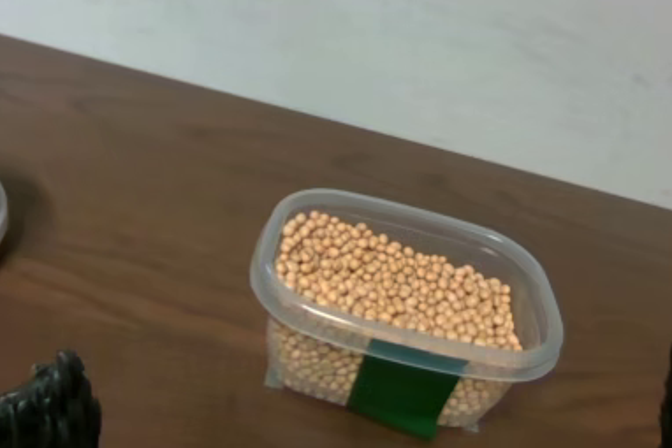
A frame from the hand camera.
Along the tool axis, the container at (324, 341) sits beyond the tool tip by 13 centimeters.
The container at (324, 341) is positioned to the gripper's left.
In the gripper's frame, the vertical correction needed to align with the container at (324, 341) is 9 centimeters down.
